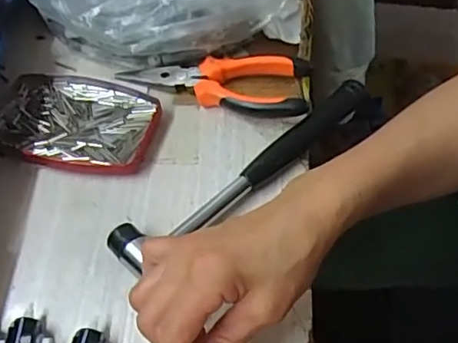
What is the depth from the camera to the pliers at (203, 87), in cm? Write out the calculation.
Edges: (116, 78), (308, 78)
Physical span across the view: about 15.2 cm
Span in pixels = 308 - 116 = 192 px
Focal length: about 550 px
Distance from the camera = focal length * physical span / span in pixels = 550 * 15.2 / 192 = 43.5 cm
